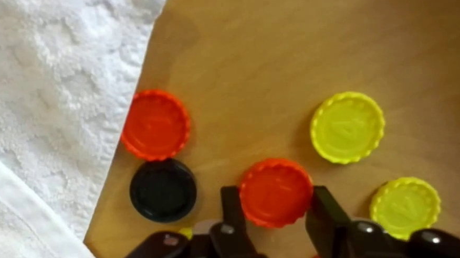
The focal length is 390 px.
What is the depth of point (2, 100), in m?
0.16
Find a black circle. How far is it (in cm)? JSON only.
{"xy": [164, 190], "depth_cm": 18.1}
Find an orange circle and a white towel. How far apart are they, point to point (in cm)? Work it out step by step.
Orange circle: pixel (276, 183), depth ≈ 17.2 cm
White towel: pixel (0, 105), depth ≈ 16.2 cm
Offset across the image ≈ 12.3 cm
Depth offset = 17.2 - 16.2 = 1.0 cm
Total distance = sqrt(offset across the image^2 + depth offset^2) = sqrt(12.3^2 + 1.0^2) = 12.3 cm
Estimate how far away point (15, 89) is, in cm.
15.6
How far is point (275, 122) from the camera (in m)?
0.17
